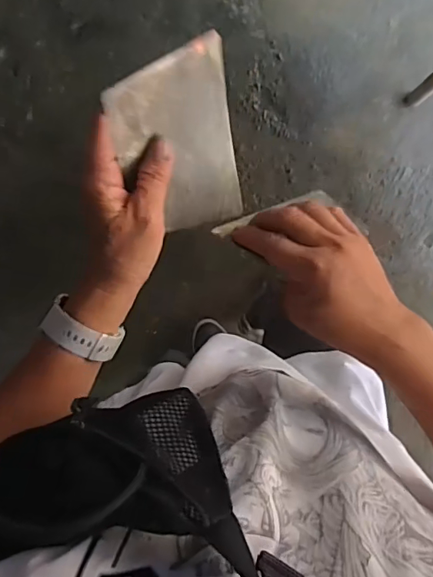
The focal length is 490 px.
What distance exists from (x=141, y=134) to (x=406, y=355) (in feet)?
0.84

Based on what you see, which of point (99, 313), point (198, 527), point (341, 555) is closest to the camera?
point (198, 527)

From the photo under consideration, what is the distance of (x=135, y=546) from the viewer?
0.26 m

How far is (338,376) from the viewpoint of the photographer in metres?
0.64

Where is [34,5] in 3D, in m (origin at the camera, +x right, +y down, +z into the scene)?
(-0.495, -0.769, 1.335)

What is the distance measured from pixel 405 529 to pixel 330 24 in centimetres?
140.8

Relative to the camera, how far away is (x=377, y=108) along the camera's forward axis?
1.39 meters

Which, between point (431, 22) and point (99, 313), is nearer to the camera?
point (99, 313)

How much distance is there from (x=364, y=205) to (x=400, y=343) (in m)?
1.11

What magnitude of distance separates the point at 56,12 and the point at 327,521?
4.807 feet

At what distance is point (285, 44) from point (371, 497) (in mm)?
1360

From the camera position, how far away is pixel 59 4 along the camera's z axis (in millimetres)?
1342

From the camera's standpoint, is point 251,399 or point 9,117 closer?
point 251,399

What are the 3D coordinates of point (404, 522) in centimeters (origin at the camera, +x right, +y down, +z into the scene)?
(11.5, 14.4, 30.4)

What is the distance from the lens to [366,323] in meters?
0.36

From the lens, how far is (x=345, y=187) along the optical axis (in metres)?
1.38

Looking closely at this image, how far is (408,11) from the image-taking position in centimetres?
137.6

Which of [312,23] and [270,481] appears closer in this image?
[270,481]

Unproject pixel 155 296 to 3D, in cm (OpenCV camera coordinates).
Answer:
(-16.8, 2.3, 136.3)

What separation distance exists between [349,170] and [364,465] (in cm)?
116.9

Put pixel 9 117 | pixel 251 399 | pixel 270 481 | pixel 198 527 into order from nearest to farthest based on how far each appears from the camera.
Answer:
pixel 198 527, pixel 270 481, pixel 251 399, pixel 9 117

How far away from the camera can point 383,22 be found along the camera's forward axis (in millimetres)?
1372

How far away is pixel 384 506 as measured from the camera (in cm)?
31.3
